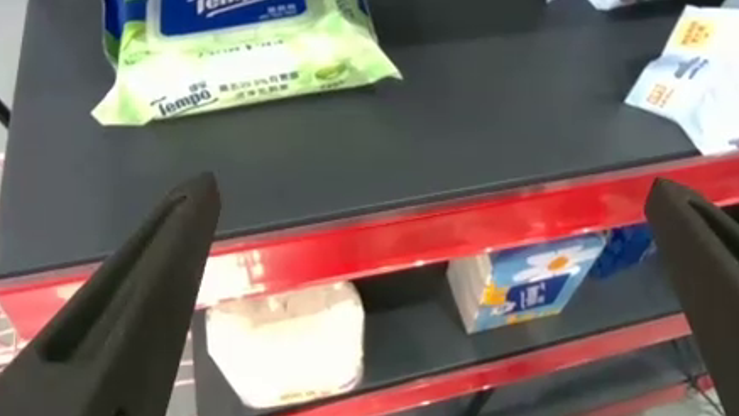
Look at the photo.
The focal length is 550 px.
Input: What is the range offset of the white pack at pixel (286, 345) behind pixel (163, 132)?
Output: 19.0 cm
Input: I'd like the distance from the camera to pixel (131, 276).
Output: 9.6 cm
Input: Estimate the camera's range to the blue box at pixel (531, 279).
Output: 63.3 cm
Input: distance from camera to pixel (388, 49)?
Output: 43.8 cm
